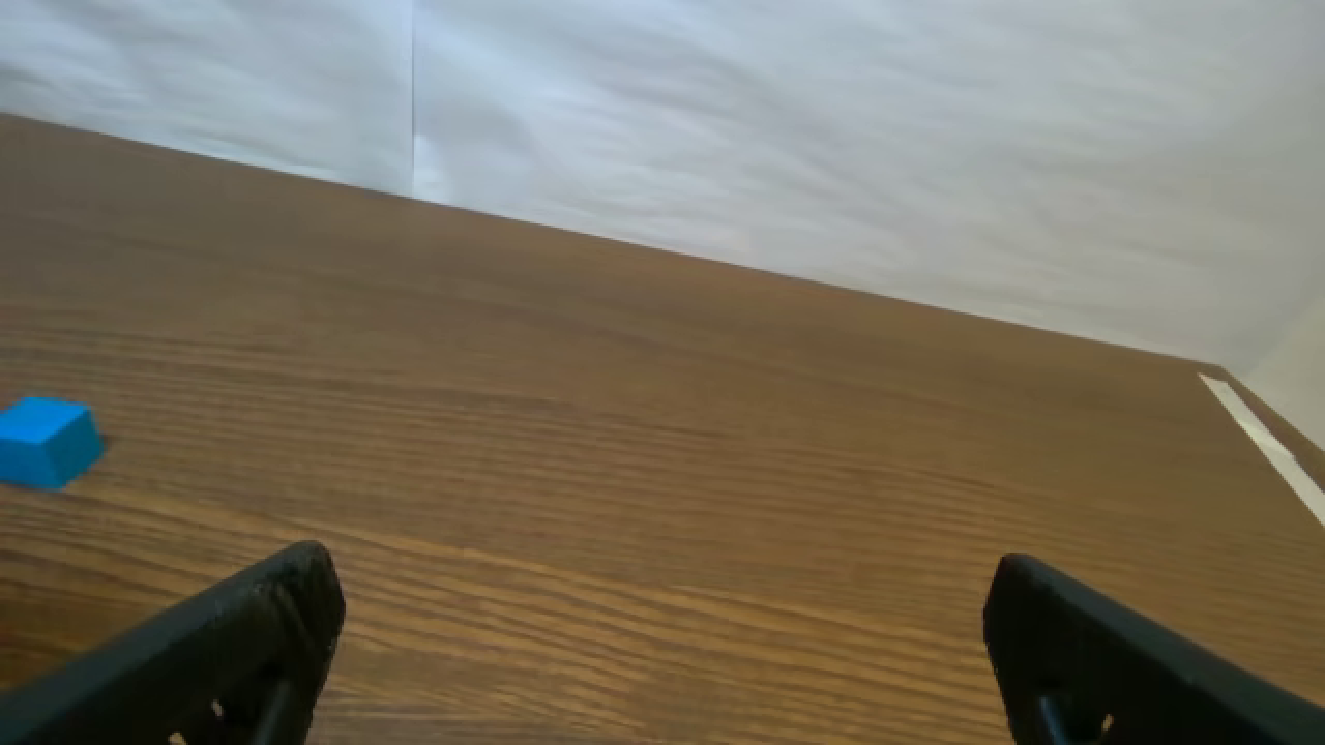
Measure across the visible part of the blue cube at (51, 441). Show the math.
True size ≈ 4.0 cm
Opposite edges: (51, 398), (51, 489)
Size in pixels = 489 - 398 = 91 px
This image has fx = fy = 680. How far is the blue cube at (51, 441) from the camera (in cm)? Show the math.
Distance = focal length * true size / size in pixels = 680 * 4.0 / 91 = 29.9 cm
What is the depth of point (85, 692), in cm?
6.1
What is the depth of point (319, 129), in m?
0.587
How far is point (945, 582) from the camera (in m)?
0.347
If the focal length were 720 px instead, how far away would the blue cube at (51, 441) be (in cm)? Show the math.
Distance = focal length * true size / size in pixels = 720 * 4.0 / 91 = 31.6 cm
